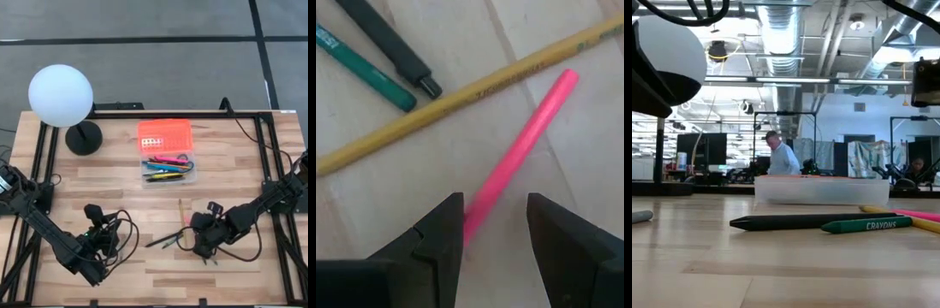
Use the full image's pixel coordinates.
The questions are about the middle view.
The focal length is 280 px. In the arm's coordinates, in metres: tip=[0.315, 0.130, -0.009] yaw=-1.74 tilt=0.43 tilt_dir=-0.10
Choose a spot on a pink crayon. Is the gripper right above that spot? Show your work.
Pink crayon: at (525, 154)
Where the gripper would land: (496, 202)
Error right in the image ~ 0.012 m
Error up in the image ~ 0.020 m
Image right, in the arm's axes = (cos(yaw), sin(yaw)) = (cos(-1.74), sin(-1.74)) = (-0.168, -0.986)
Image up, in the arm's axes = (-sin(yaw), cos(yaw)) = (0.986, -0.168)
Move = error right * image right + error up * image up = 0.012 * (-0.168, -0.986) + 0.020 * (0.986, -0.168) = (0.018, -0.015) m
New position = tip + move = (0.315, 0.130) + (0.018, -0.015) = (0.333, 0.115) m
Distance to move = sqrt(0.018**2 + (-0.015)**2) = 0.023 m
Lined up (within 0.02 m)? 0.023 >= 0.02, so no
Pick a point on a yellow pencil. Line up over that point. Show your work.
Yellow pencil: at (478, 90)
Where the gripper would land: (496, 202)
Error right in the image ~ -0.007 m
Error up in the image ~ 0.046 m
Image right, in the arm's axes = (cos(yaw), sin(yaw)) = (cos(-1.74), sin(-1.74)) = (-0.168, -0.986)
Image up, in the arm's axes = (-sin(yaw), cos(yaw)) = (0.986, -0.168)
Move = error right * image right + error up * image up = -0.007 * (-0.168, -0.986) + 0.046 * (0.986, -0.168) = (0.047, -0.001) m
New position = tip + move = (0.315, 0.130) + (0.047, -0.001) = (0.362, 0.129) m
Distance to move = sqrt(0.047**2 + (-0.001)**2) = 0.047 m
Lined up before moving (within 0.02 m)? 0.047 >= 0.02, so no
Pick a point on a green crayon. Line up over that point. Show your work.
Green crayon: at (336, 52)
Where the gripper would land: (496, 202)
Error right in the image ~ -0.067 m
Error up in the image ~ 0.063 m
Image right, in the arm's axes = (cos(yaw), sin(yaw)) = (cos(-1.74), sin(-1.74)) = (-0.168, -0.986)
Image up, in the arm's axes = (-sin(yaw), cos(yaw)) = (0.986, -0.168)
Move = error right * image right + error up * image up = -0.067 * (-0.168, -0.986) + 0.063 * (0.986, -0.168) = (0.073, 0.055) m
New position = tip + move = (0.315, 0.130) + (0.073, 0.055) = (0.388, 0.185) m
Distance to move = sqrt(0.073**2 + 0.055**2) = 0.091 m
Lined up before moving (within 0.02 m)? 0.091 >= 0.02, so no
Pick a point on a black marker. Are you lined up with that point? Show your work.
Black marker: at (387, 47)
Where the gripper would land: (496, 202)
Error right in the image ~ -0.044 m
Error up in the image ~ 0.064 m
Image right, in the arm's axes = (cos(yaw), sin(yaw)) = (cos(-1.74), sin(-1.74)) = (-0.168, -0.986)
Image up, in the arm's axes = (-sin(yaw), cos(yaw)) = (0.986, -0.168)
Move = error right * image right + error up * image up = -0.044 * (-0.168, -0.986) + 0.064 * (0.986, -0.168) = (0.070, 0.033) m
New position = tip + move = (0.315, 0.130) + (0.070, 0.033) = (0.385, 0.163) m
Distance to move = sqrt(0.070**2 + 0.033**2) = 0.077 m
Lined up (within 0.02 m)? 0.077 >= 0.02, so no
